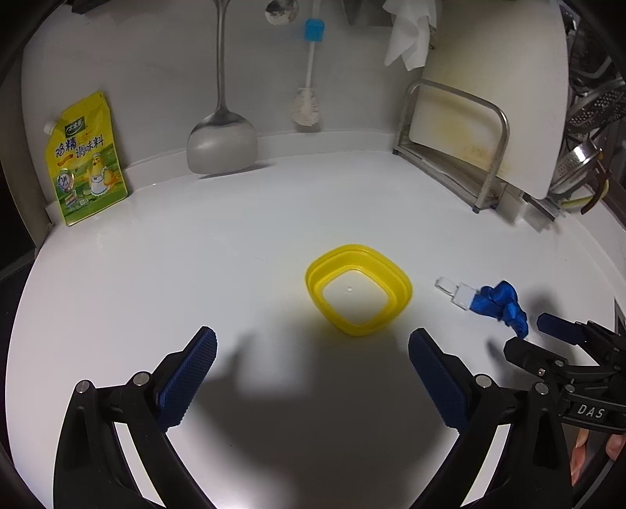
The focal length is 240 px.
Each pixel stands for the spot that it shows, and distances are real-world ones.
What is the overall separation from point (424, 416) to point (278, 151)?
38.3 cm

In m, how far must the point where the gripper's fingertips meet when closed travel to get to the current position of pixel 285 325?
0.037

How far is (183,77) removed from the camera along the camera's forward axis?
21.2 centimetres

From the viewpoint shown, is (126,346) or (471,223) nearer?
(126,346)

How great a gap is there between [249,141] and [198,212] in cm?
11.0

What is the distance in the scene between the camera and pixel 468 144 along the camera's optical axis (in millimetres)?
278

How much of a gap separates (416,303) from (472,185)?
0.257m

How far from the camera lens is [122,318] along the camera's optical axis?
14.5cm

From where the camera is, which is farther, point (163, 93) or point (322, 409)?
point (163, 93)

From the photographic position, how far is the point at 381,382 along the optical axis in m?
0.135

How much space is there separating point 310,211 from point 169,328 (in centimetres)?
18.3

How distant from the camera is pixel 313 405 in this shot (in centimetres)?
12.3

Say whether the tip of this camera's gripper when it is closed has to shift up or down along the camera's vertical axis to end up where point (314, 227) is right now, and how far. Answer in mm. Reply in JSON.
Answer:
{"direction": "up", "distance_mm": 69}

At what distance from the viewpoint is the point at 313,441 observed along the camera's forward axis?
0.107 metres

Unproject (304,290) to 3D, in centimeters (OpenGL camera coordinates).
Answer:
(-0.6, -2.1, -18.4)

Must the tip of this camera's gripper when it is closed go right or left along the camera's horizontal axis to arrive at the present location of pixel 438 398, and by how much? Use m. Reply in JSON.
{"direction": "right", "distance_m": 0.049}

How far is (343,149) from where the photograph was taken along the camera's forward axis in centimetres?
39.7

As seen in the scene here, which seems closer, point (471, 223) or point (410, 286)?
point (410, 286)

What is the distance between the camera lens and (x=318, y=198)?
280mm

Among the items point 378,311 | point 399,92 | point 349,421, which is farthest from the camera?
point 399,92

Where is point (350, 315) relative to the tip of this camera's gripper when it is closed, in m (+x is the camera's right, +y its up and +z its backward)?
(0.027, -0.004, -0.040)

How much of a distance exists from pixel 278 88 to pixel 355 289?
30.4 cm

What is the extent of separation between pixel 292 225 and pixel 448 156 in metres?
0.308

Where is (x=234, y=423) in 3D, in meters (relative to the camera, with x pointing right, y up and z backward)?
(-0.046, -0.093, -0.110)

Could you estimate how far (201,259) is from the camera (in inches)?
7.78

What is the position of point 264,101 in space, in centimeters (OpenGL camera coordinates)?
(-7.1, 23.5, -29.0)

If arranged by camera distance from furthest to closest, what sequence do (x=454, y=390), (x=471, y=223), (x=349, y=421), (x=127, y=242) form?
(x=471, y=223) → (x=127, y=242) → (x=349, y=421) → (x=454, y=390)
